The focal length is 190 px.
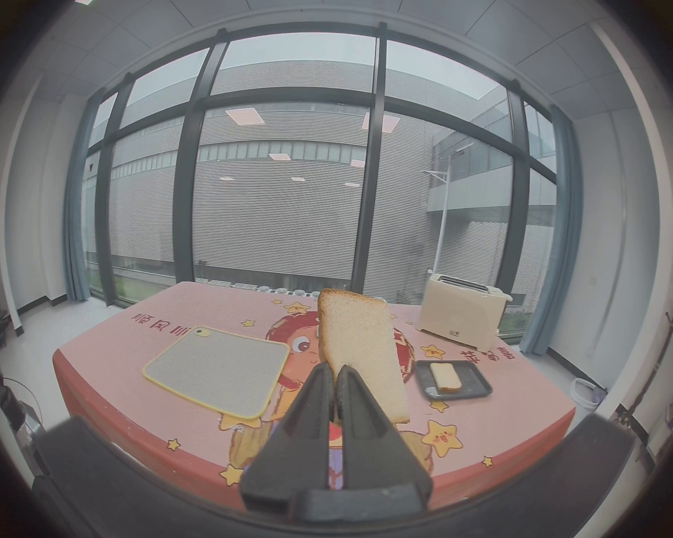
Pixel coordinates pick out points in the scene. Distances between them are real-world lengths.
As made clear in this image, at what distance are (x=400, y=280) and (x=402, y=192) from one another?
2.239ft

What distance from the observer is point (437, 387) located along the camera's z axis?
0.303 metres

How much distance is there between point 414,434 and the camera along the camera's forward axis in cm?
21.2

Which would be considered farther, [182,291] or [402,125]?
[402,125]

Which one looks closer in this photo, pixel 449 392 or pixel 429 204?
pixel 449 392

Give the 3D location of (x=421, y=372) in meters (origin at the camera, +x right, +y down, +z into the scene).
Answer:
(0.179, 0.218, 0.343)

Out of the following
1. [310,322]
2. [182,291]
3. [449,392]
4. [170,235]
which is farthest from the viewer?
[170,235]

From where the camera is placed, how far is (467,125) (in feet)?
3.637

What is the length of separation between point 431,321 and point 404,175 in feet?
3.840

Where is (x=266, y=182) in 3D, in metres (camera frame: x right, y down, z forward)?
(-0.536, -0.659, 1.313)

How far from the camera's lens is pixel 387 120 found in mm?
1167

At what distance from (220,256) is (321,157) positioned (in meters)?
1.141

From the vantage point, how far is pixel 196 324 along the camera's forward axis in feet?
1.380

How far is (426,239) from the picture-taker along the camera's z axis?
4.568 ft

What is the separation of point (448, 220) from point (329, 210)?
3.148 feet

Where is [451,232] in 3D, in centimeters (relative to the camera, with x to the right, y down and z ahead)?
(94.5, -30.4, 138.2)

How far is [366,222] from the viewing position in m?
1.251

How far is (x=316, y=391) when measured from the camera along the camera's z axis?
0.068 m

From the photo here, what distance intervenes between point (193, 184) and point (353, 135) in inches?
53.93

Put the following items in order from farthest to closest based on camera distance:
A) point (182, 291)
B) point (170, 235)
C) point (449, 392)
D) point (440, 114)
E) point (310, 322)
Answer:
point (170, 235) > point (440, 114) > point (182, 291) > point (310, 322) > point (449, 392)

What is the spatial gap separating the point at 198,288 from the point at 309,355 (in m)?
0.551

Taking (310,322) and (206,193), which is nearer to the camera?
(310,322)

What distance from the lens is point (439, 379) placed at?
0.316 metres
